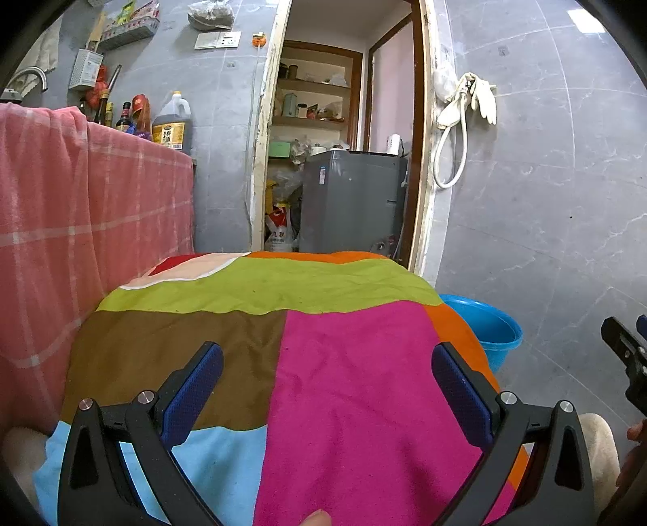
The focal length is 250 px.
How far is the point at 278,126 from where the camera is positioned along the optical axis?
1854 millimetres

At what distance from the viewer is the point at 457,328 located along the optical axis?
26.2 centimetres

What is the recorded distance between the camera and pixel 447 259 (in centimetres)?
105.1

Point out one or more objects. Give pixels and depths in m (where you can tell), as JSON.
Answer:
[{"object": "patchwork cloth", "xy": [323, 384], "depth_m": 0.180}, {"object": "grey appliance", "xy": [351, 203], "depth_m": 1.292}, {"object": "pink checked cloth", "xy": [81, 227]}]

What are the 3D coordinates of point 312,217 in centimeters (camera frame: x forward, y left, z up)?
(147.5, 7.7, 33.7)

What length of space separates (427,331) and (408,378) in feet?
0.256

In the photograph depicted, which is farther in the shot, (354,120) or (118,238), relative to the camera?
(354,120)

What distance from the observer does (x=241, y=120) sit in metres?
0.698

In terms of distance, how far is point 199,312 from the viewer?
247mm

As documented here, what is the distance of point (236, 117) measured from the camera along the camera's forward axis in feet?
2.256

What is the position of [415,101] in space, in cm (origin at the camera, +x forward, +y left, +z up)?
(93.4, -43.5, 82.8)

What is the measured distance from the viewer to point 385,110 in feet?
4.999

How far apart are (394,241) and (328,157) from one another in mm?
562

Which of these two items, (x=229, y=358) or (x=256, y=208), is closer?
(x=229, y=358)

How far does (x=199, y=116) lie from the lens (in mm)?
642

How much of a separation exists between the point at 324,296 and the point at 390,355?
0.138m

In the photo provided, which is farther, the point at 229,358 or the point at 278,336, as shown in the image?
the point at 278,336

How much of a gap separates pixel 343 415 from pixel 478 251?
95.2cm
